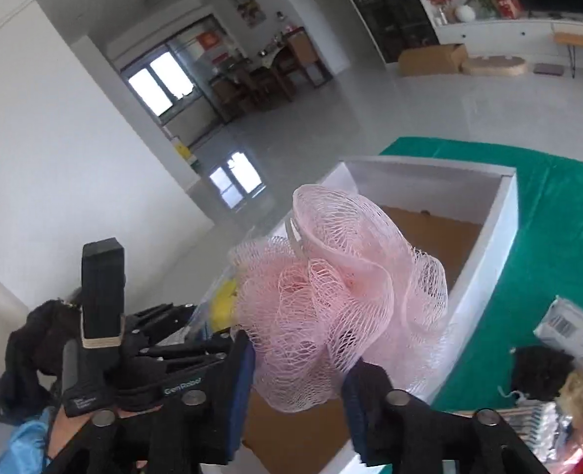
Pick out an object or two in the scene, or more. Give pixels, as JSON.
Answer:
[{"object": "pink mesh pouf", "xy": [340, 298]}]

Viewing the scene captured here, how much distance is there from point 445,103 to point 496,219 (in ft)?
6.704

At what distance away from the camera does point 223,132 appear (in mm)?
4647

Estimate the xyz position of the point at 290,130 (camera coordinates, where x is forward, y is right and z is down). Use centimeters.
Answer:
(294.9, -1.2, -107.6)

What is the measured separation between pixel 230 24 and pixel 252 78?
1.576m

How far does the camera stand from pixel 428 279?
0.128 m

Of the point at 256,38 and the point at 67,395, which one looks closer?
the point at 67,395

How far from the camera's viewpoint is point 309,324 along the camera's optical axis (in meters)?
0.107

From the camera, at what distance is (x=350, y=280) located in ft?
0.381

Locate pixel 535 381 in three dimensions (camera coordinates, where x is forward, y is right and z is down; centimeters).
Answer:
(17.7, 21.0, 11.8)

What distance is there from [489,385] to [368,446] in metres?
0.265

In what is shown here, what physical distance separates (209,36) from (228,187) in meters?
3.779

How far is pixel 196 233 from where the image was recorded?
80.85 inches

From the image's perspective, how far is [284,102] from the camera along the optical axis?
396.7 centimetres

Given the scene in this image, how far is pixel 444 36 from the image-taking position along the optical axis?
2.122 meters

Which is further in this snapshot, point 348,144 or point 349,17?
point 349,17

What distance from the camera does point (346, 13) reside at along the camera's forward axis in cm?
332.1

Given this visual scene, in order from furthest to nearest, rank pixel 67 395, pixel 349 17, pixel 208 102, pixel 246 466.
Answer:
pixel 208 102, pixel 349 17, pixel 246 466, pixel 67 395
